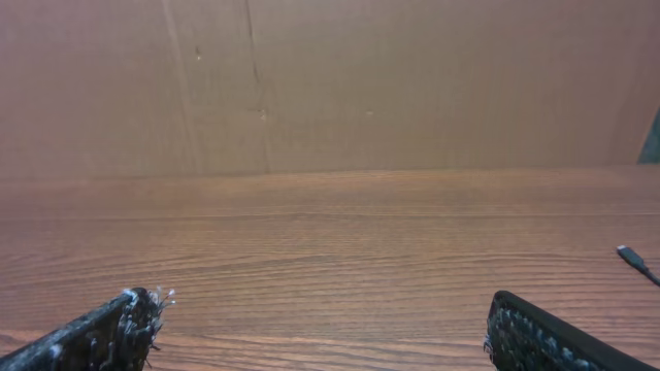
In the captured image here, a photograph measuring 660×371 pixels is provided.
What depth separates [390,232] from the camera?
0.447m

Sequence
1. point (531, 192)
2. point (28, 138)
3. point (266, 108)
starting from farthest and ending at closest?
point (28, 138)
point (266, 108)
point (531, 192)

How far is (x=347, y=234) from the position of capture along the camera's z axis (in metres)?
0.448

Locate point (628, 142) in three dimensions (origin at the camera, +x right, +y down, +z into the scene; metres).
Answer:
(0.523, -0.072, 0.574)

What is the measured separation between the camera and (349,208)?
0.511m

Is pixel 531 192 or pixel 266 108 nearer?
pixel 531 192

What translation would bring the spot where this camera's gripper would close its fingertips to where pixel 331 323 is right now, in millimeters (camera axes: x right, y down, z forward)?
(5, 98, 223)

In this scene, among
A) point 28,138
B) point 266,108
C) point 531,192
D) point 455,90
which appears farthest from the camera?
point 28,138

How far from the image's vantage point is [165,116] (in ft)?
2.051

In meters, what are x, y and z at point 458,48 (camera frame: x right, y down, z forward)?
(0.212, -0.218, 0.536)

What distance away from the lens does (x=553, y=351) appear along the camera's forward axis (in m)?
0.069

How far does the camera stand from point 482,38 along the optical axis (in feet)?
1.727

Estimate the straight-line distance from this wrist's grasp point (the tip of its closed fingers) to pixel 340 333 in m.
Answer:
0.235

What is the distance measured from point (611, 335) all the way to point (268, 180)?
50.5cm

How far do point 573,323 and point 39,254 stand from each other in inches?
24.98

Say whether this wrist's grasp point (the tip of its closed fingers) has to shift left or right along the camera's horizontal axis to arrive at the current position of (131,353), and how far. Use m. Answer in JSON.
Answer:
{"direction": "left", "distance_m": 0.047}

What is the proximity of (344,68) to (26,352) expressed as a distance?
55.8 centimetres

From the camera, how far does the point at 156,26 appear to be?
55.9 centimetres

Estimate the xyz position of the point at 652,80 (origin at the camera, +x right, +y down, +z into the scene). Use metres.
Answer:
(0.520, -0.165, 0.530)

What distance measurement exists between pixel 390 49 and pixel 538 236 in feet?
1.157

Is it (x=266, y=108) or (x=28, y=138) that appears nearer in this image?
(x=266, y=108)

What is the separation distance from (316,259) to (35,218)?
1.601 feet

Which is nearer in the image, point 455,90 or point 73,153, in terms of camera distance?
point 455,90

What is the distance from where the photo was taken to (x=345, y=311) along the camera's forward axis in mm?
328

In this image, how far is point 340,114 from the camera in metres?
0.597

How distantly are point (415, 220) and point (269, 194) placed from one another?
0.246 m

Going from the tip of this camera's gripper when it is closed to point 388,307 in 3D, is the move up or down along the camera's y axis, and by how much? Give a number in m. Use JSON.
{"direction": "down", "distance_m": 0.088}
